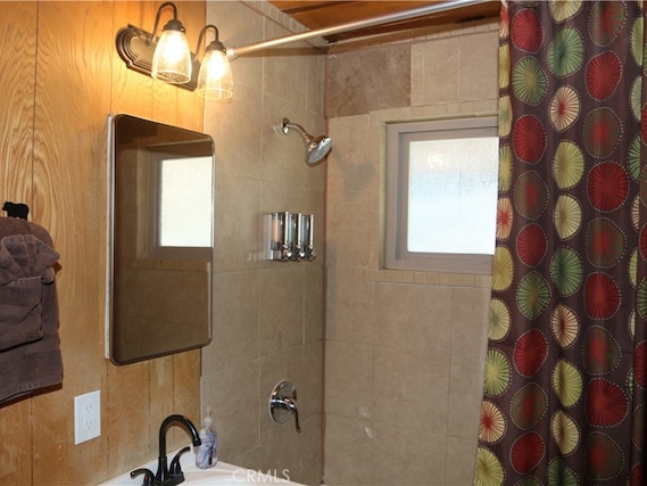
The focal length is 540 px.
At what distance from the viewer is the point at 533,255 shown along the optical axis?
5.05 ft

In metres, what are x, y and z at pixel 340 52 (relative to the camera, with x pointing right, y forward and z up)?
(0.08, 2.54, 0.90)

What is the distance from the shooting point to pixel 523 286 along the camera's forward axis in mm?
1544

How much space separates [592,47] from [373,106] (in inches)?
43.5

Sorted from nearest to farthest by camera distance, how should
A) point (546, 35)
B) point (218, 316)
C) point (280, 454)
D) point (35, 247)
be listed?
point (35, 247) → point (546, 35) → point (218, 316) → point (280, 454)

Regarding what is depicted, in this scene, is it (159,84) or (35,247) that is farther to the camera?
(159,84)

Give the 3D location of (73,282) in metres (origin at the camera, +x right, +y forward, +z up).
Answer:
(-0.65, 1.38, -0.10)

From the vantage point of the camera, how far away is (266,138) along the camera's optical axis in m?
2.14

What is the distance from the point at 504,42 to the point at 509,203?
0.48m

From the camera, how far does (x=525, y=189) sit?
154cm

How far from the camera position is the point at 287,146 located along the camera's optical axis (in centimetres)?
227

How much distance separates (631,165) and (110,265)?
1.43 m

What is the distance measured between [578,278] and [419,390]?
1.07 metres

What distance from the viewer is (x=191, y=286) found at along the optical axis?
1.75 metres

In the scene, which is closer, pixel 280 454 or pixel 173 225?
pixel 173 225

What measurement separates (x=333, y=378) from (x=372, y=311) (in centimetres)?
39

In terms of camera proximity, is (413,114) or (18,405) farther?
(413,114)

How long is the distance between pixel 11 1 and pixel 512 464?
178 cm

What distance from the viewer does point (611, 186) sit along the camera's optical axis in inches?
57.7

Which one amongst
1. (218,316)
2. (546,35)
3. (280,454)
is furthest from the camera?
(280,454)

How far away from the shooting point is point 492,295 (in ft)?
5.22

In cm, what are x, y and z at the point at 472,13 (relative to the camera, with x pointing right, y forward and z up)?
(61, 220, 94)

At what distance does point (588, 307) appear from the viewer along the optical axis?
59.5 inches
